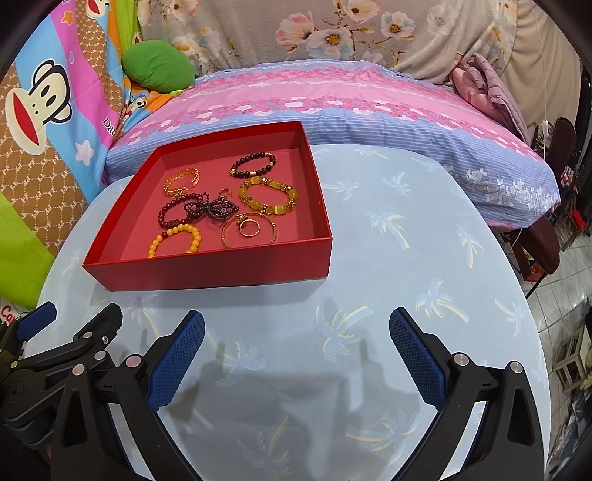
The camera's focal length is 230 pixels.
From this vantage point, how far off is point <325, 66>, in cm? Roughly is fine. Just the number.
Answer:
74
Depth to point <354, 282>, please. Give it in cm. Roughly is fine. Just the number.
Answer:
19
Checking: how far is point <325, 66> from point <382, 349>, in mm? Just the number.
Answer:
1033
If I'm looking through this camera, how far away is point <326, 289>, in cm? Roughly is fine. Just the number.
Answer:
18
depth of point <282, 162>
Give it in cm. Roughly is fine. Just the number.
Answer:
31
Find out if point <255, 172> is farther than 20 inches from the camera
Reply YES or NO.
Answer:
NO
